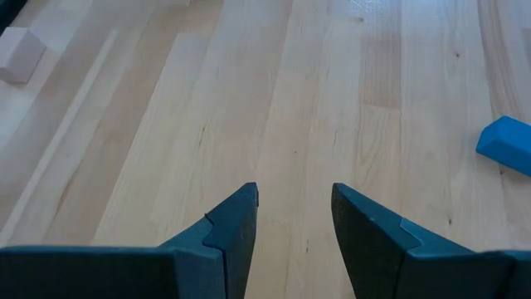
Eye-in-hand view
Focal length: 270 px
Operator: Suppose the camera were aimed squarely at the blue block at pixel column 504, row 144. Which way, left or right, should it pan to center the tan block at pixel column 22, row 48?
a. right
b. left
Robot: b
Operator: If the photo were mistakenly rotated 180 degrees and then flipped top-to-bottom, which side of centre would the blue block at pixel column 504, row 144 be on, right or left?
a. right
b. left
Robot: b
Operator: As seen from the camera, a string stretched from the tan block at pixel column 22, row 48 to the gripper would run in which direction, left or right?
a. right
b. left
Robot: a
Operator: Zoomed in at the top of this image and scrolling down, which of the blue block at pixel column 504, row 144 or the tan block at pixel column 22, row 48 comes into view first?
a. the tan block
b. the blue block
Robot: a
